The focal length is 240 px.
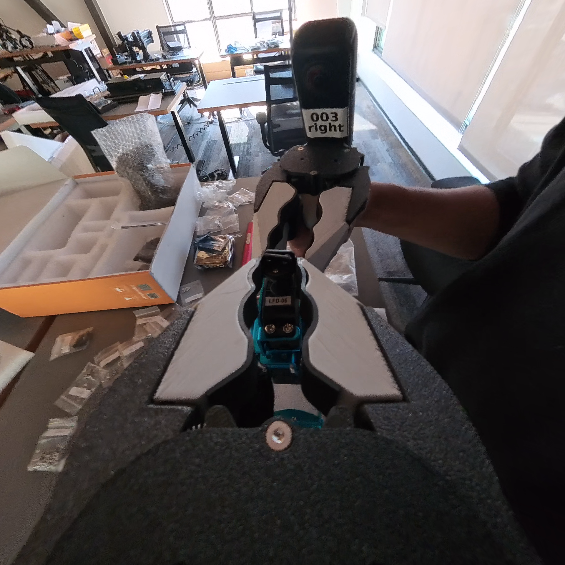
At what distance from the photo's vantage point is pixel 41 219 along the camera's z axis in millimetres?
479

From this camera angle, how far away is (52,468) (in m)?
0.290

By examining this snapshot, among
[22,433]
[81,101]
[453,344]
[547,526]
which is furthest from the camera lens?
[81,101]

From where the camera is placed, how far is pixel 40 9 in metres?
4.128

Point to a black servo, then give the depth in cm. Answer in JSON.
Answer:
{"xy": [276, 301], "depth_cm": 13.6}

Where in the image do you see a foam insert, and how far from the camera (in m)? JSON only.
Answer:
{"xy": [91, 244], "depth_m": 0.447}

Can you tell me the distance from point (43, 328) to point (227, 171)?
106.97 inches

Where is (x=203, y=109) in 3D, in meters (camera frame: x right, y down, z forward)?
(-0.654, -1.431, 1.962)

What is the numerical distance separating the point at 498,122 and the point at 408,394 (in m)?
2.419

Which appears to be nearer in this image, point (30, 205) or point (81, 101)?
point (30, 205)

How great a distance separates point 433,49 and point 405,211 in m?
3.166

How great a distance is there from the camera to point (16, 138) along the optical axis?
207.0 centimetres

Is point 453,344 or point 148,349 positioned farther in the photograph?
point 453,344

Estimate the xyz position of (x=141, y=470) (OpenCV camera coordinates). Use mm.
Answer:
(-27, 37, 46)

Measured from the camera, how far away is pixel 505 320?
0.693 feet

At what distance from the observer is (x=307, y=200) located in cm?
22.3

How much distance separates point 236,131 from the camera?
344.5 centimetres

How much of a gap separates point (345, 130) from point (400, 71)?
3.877 metres

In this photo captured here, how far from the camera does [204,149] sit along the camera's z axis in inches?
125.04
